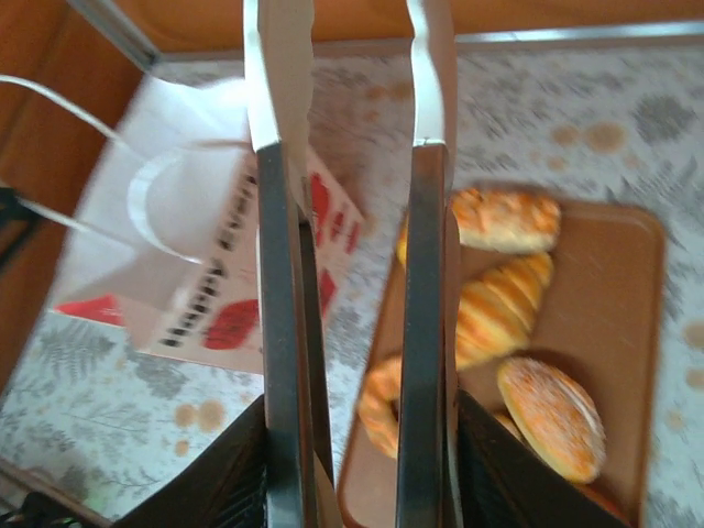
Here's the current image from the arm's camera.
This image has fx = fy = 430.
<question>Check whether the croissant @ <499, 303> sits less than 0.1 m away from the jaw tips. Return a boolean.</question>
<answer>false</answer>
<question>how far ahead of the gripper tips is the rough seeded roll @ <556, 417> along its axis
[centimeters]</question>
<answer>19.0</answer>
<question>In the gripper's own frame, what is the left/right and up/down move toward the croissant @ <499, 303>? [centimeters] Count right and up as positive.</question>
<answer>13.6, -14.2</answer>
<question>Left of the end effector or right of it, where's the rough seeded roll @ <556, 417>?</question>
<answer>right</answer>
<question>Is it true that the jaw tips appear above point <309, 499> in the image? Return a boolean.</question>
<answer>true</answer>
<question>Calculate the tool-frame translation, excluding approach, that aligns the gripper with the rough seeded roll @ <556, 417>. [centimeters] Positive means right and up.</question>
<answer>16.7, -20.0</answer>
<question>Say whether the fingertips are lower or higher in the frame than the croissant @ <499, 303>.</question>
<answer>lower</answer>
